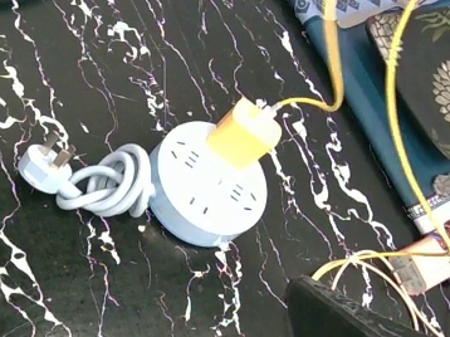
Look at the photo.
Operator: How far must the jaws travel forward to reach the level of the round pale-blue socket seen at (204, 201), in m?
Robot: About 0.175 m along the axis.
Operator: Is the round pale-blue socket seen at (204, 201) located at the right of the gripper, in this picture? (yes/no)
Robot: yes
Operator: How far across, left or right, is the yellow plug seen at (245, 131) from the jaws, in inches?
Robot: Best guess: 2.8 in to the right.
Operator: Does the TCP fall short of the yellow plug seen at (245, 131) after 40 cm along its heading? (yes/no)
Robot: no
